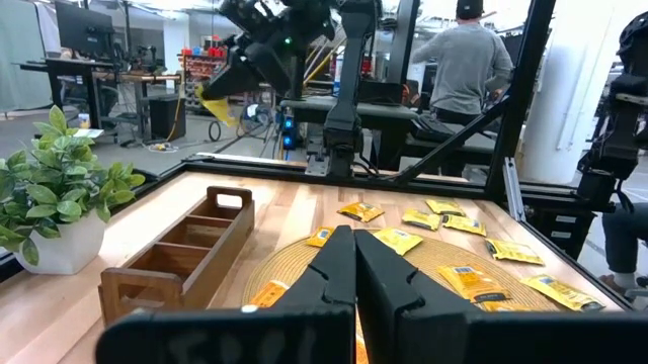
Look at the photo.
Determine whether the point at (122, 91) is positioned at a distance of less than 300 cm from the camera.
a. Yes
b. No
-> b. No
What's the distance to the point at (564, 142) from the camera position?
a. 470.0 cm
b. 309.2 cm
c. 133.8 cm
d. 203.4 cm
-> b. 309.2 cm
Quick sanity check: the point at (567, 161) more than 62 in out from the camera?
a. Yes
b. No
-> a. Yes
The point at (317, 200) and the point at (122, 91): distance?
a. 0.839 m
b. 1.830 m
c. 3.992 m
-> c. 3.992 m
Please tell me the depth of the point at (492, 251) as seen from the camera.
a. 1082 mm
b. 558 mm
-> b. 558 mm
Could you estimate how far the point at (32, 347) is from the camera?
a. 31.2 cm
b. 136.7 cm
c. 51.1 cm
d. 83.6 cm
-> a. 31.2 cm
